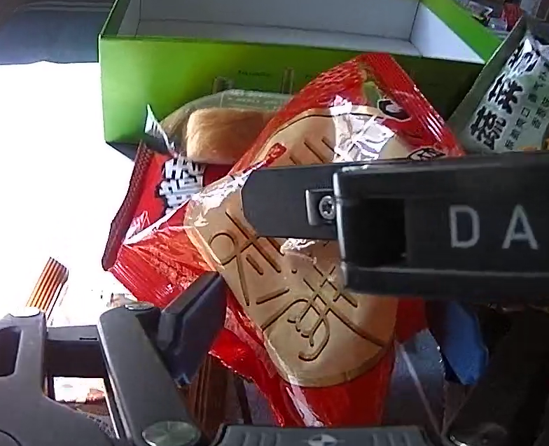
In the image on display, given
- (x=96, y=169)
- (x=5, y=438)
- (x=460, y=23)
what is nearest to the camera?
(x=5, y=438)

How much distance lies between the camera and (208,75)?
0.941 feet

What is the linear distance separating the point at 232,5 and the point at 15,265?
327 millimetres

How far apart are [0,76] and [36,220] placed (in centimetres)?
17.0

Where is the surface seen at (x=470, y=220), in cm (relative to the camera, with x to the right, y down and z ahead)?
(2.7, 0.0, 6.8)

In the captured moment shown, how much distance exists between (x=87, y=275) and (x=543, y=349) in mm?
196

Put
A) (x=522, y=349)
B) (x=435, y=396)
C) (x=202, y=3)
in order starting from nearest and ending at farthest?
(x=522, y=349) → (x=435, y=396) → (x=202, y=3)

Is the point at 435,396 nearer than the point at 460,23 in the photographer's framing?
Yes

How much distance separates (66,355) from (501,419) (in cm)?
7.6

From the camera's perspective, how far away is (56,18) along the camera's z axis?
1.432ft

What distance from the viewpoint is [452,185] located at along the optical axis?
6.9 cm

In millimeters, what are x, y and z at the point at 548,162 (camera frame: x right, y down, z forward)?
(34, -7, 59)

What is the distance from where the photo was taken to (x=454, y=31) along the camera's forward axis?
40.4 cm

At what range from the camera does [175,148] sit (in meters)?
0.255

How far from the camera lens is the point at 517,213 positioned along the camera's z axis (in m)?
0.063

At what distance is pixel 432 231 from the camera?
2.87 inches

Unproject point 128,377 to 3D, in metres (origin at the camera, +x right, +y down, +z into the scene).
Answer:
(-0.024, 0.026, 0.081)

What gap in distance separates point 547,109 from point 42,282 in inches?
11.07

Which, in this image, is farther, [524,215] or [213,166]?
[213,166]

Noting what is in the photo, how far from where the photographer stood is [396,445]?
0.062 metres

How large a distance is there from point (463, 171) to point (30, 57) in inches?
15.77

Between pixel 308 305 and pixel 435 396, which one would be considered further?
pixel 435 396

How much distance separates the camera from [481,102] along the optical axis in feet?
0.996
